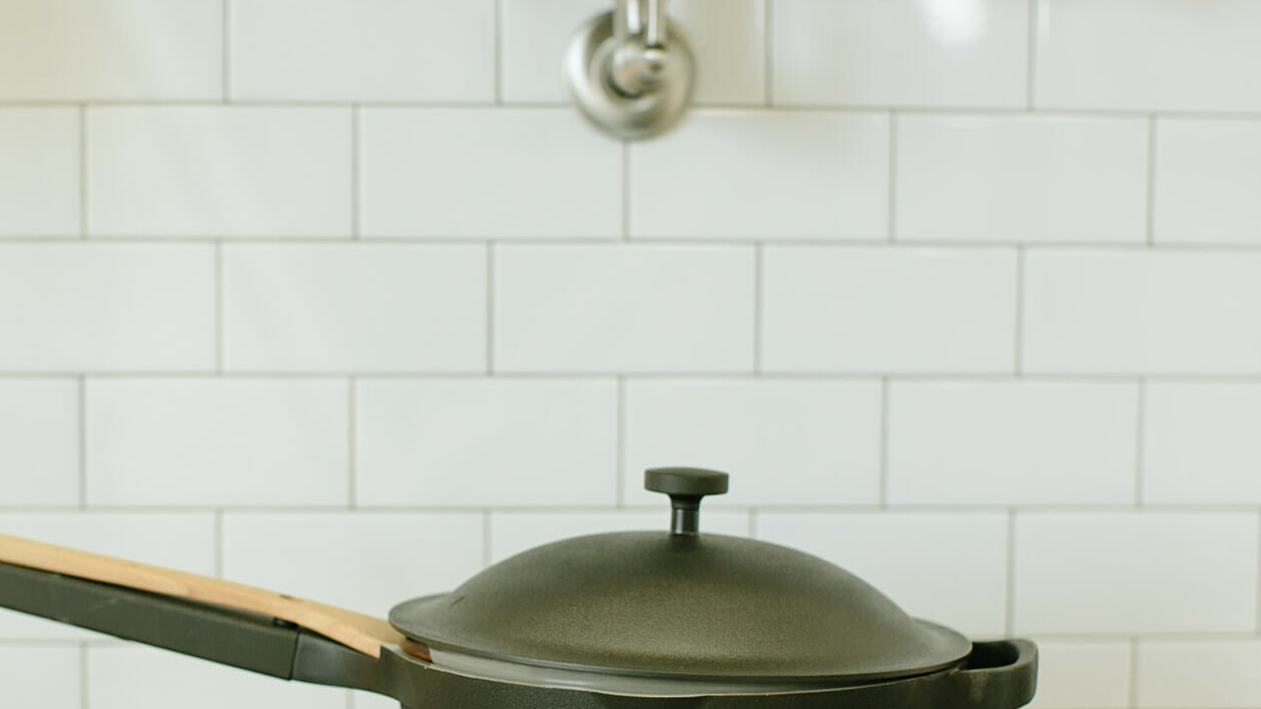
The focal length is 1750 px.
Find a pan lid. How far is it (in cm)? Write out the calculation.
Pixel: (679, 608)
Edges: (395, 608), (968, 641)
Size in pixels = sqrt((968 - 395)^2 + (641 - 608)^2) = 574 px
Actual size: about 24.7 cm
Distance = focal length * actual size / size in pixels = 1750 * 24.7 / 574 = 75.3 cm
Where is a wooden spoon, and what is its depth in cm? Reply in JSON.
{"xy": [168, 584], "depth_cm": 80.8}
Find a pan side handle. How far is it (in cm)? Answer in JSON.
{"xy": [183, 627], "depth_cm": 80.6}
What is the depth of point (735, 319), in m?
1.025
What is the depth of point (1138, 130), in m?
1.028
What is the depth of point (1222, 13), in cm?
102.3
